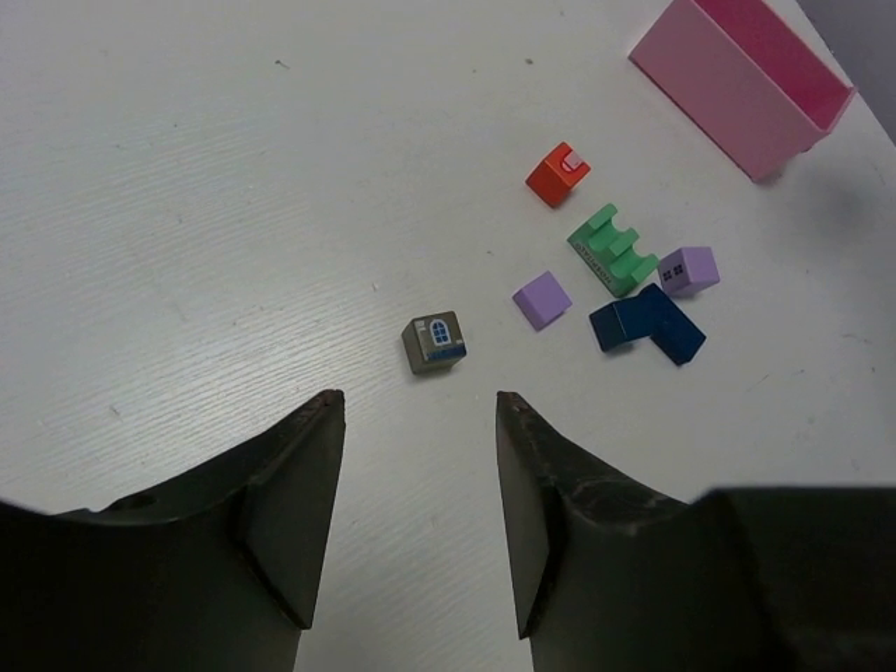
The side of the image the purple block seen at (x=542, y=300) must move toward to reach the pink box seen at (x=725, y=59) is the right.
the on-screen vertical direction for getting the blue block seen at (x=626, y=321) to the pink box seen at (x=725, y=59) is up
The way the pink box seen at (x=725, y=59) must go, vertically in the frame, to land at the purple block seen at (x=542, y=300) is down.
